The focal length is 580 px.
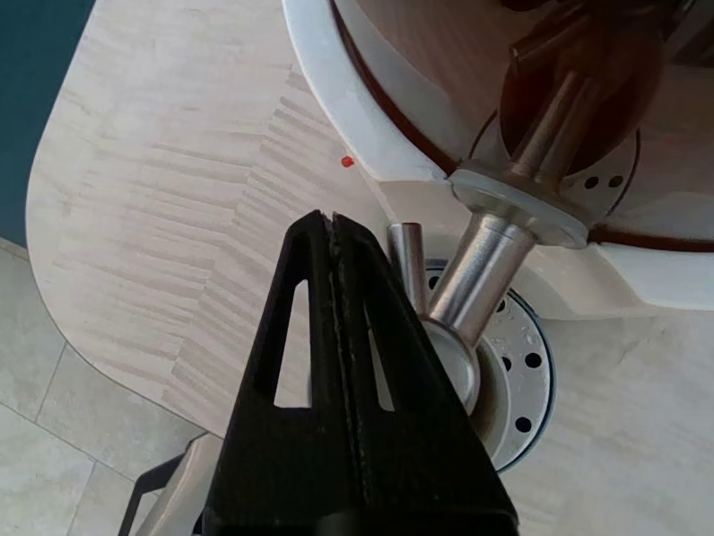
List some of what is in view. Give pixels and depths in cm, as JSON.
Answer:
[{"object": "tap", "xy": [484, 276], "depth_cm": 14.4}]

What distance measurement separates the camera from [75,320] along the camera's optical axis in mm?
442

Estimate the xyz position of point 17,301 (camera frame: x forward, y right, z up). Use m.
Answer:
(1.357, -0.856, -0.085)

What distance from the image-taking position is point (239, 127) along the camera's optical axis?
43.0 cm

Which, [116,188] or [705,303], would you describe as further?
[116,188]

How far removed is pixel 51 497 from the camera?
1288 mm

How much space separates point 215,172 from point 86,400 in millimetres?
1084

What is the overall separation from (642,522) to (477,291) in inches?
11.78

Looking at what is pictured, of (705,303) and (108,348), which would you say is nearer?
(705,303)

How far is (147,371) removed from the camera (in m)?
0.427

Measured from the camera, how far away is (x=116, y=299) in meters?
0.437

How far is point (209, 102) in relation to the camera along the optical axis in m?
0.436

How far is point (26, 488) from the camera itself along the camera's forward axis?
1.306m

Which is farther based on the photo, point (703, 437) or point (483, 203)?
point (703, 437)

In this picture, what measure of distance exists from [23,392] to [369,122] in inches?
58.16

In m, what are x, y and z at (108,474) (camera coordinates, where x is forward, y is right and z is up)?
(1.266, -0.571, -0.475)

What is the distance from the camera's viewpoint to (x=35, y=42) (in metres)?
0.805

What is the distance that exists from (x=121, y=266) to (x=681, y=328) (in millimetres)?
385
